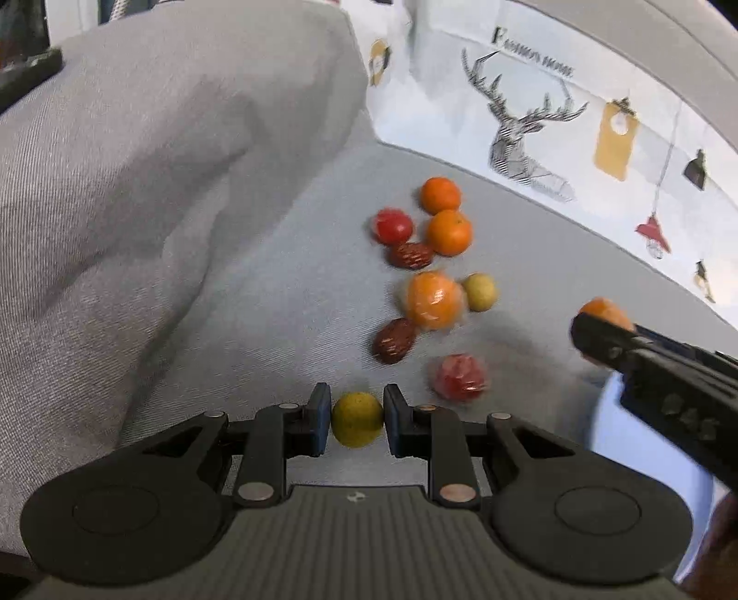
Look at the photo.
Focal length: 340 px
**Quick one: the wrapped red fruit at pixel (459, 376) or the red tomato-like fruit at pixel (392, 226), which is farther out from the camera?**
the red tomato-like fruit

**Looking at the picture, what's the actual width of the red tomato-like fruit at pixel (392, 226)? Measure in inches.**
1.3 inches

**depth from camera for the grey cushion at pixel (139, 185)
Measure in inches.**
4.7 inches

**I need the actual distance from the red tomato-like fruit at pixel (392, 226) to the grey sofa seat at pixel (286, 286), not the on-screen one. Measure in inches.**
3.6 inches

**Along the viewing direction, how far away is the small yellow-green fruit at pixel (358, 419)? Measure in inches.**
5.1 inches

